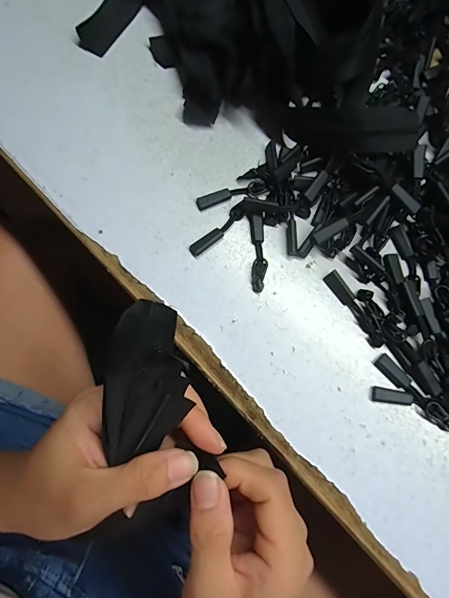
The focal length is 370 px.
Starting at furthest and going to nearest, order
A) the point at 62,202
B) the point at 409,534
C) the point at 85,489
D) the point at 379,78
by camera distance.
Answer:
the point at 379,78
the point at 62,202
the point at 409,534
the point at 85,489

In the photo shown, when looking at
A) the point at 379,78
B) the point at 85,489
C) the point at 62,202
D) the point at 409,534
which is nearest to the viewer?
the point at 85,489

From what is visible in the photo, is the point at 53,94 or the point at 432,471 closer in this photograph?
the point at 432,471

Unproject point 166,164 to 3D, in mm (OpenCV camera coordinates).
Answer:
(-42, -98, 267)

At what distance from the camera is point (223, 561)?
0.169m

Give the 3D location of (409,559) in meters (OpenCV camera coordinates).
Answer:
(0.107, 0.150, 0.211)

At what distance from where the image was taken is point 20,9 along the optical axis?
0.296 m

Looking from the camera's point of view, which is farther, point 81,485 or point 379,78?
point 379,78

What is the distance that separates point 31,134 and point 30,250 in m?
0.157

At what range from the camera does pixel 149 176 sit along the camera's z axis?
266 millimetres

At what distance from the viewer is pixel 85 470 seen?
0.557 ft

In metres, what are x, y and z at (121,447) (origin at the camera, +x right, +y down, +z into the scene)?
(-0.048, 0.069, 0.170)

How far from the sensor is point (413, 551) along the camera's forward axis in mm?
212

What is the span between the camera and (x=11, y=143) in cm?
26.8

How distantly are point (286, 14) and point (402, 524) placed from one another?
0.337 metres

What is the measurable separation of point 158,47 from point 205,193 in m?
0.130

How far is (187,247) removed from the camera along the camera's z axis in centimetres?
25.1

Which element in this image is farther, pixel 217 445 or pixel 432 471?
pixel 432 471

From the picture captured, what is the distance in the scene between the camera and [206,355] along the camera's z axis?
23.9cm

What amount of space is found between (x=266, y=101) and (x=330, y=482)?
0.251m

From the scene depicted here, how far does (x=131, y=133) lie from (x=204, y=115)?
0.181 ft

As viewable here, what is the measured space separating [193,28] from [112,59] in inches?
2.70

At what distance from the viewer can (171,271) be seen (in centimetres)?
24.8
